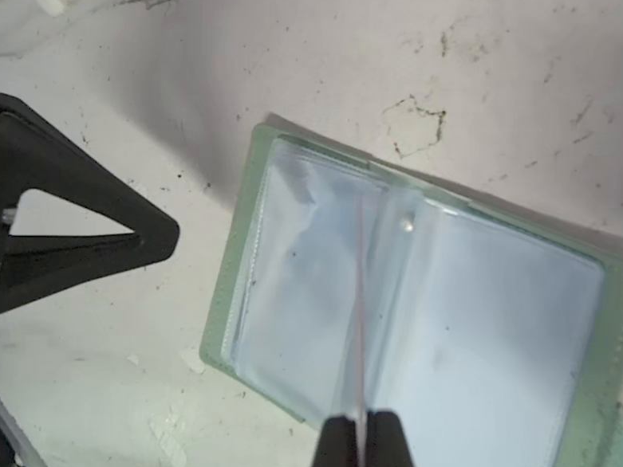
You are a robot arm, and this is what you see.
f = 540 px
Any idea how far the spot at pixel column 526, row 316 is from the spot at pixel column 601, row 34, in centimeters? 8.8
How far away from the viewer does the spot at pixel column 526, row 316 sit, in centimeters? 17.9
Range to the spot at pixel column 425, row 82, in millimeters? 190
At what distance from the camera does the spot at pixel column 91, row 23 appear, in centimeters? 31.1
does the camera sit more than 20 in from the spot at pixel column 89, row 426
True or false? false
